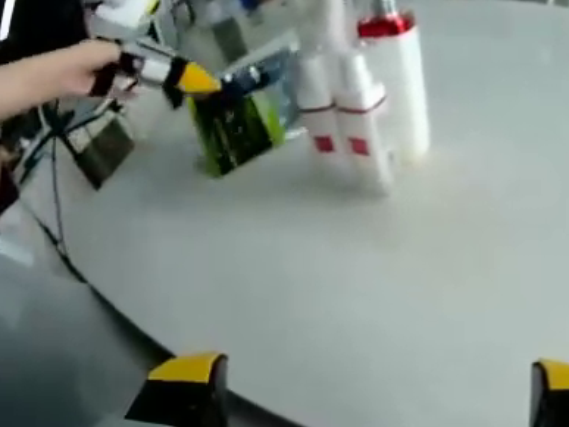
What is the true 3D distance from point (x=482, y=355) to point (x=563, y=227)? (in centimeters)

Roughly 11.4 centimeters.

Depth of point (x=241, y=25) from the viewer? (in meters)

It's about 2.690 meters away.

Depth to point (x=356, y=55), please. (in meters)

Looks like 0.173 meters.

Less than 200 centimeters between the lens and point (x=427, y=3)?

yep

